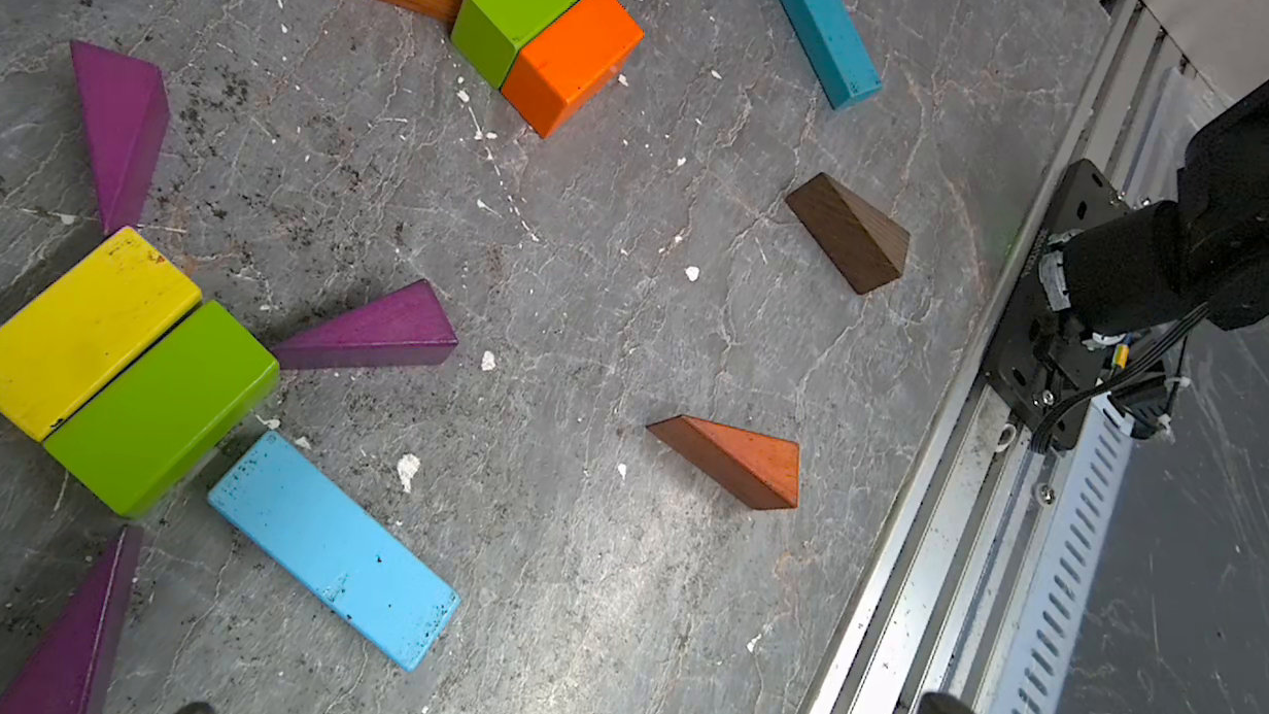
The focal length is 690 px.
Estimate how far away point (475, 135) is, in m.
0.302
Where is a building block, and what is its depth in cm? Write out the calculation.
Position in the image: (77, 332)
Edges: (43, 291), (116, 375)
Size in pixels = sqrt((116 - 43)**2 + (375 - 291)**2) = 111 px
True size ~ 3.1 cm
Depth = focal length * true size / size in pixels = 690 * 3.1 / 111 = 19.3 cm
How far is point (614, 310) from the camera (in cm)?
30.9
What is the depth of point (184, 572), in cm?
22.3
